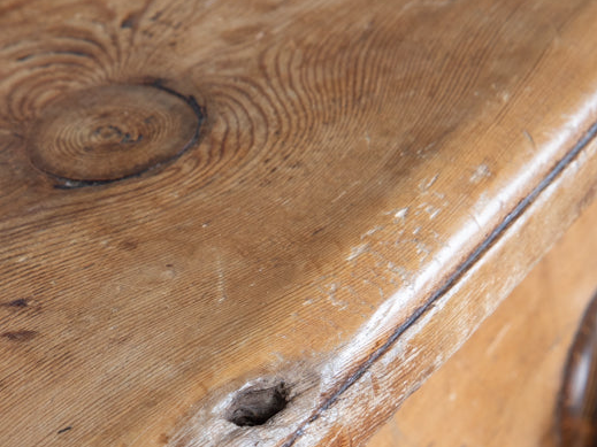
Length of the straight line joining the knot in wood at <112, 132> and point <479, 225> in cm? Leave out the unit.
8.1

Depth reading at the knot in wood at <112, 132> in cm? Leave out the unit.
47.3

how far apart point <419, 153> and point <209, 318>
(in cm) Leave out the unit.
5.8

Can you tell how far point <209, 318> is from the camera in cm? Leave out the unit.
42.3

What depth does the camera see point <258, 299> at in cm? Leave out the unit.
42.5

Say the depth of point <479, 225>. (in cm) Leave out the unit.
44.0

